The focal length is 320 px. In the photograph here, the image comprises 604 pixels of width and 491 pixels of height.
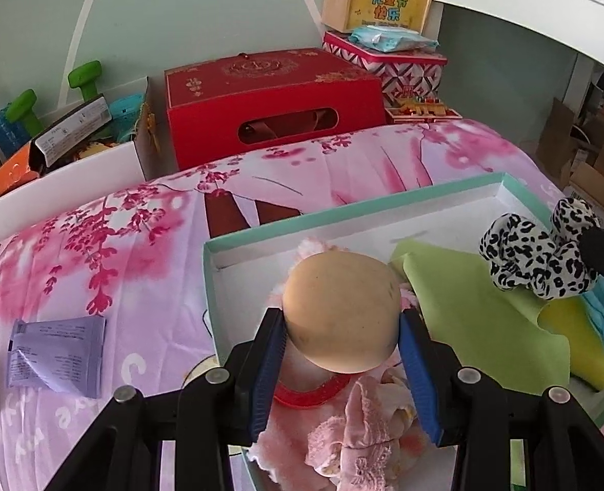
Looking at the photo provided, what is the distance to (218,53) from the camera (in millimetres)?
534

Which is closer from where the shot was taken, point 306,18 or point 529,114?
point 306,18

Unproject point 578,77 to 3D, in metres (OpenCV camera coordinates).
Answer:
(1.345, -0.840, 0.935)

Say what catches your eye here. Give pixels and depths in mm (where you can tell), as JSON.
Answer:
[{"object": "green cloth", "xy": [472, 310], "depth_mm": 154}, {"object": "yellow sponge", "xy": [580, 346], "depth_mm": 135}, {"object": "tan egg-shaped sponge", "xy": [340, 310], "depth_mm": 111}, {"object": "white bin", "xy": [43, 187]}, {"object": "red box", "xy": [274, 104], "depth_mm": 403}, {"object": "scrunchie", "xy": [534, 253], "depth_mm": 121}]

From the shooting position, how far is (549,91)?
992mm

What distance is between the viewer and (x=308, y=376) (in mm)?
150

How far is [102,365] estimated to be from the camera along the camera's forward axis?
7.01 inches

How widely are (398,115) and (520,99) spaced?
90.8 centimetres

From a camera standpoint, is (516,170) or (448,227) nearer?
(448,227)

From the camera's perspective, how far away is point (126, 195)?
0.30 metres

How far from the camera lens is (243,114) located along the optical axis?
392 mm

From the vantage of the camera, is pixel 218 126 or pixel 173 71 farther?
pixel 173 71

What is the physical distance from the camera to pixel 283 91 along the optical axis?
0.40 m

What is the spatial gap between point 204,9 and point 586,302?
69.4 cm

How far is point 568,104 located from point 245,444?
1850mm

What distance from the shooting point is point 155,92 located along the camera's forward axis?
52.7 cm

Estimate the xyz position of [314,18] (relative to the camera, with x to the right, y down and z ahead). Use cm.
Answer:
(1.3, -48.3, 54.8)

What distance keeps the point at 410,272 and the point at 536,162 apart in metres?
1.59
